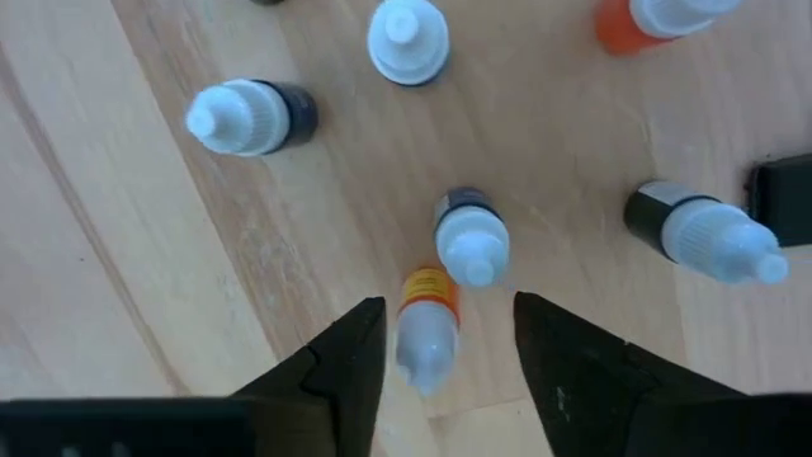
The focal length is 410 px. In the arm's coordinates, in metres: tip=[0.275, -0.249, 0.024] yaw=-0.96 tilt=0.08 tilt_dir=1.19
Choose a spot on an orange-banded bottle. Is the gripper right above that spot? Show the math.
Orange-banded bottle: pixel (424, 323)
Going straight down, the gripper lands at: (447, 304)
Gap right in the picture ≈ -0.005 m
Gap up in the picture ≈ -0.002 m
Picture right, in the arm's axes = (cos(yaw), sin(yaw)) = (cos(-0.96), sin(-0.96)) = (0.574, -0.819)
Picture up, in the arm's axes = (-sin(yaw), cos(yaw)) = (0.819, 0.574)
Move = gap right × picture right + gap up × picture up = -0.005 × (0.574, -0.819) + (-0.002) × (0.819, 0.574) = (-0.005, 0.003) m
Goal = tip + move = (0.275, -0.249) + (-0.005, 0.003) = (0.270, -0.246) m
Length of the move = √((-0.005)² + 0.003²) = 0.006 m
Lined up (within 0.02 m)? 0.006 < 0.02, so yes
